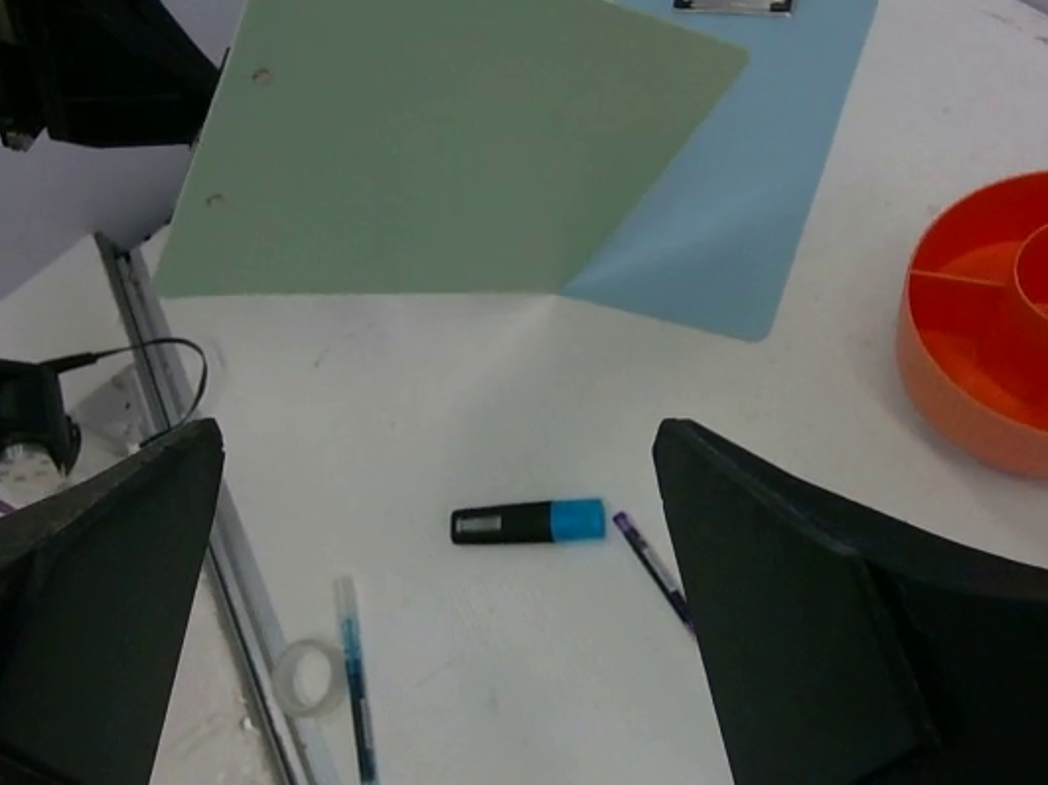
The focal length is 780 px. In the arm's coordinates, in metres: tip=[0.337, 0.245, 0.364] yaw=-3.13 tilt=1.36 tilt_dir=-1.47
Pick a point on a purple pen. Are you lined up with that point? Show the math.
Purple pen: at (622, 519)
Spot straight below the gripper: (681, 639)
Error right in the image ≈ -0.025 m
Error up in the image ≈ 0.072 m
Image right, in the arm's axes = (cos(yaw), sin(yaw)) = (cos(-3.13), sin(-3.13)) = (-1.000, -0.012)
Image up, in the arm's axes = (-sin(yaw), cos(yaw)) = (0.012, -1.000)
Move = error right * image right + error up * image up = -0.025 * (-1.000, -0.012) + 0.072 * (0.012, -1.000) = (0.026, -0.072) m
Target = tip + move = (0.337, 0.245) + (0.026, -0.072) = (0.363, 0.173) m
Distance to move = sqrt(0.026^2 + (-0.072)^2) = 0.077 m
Lined up (within 0.02 m)? 0.077 >= 0.02, so no
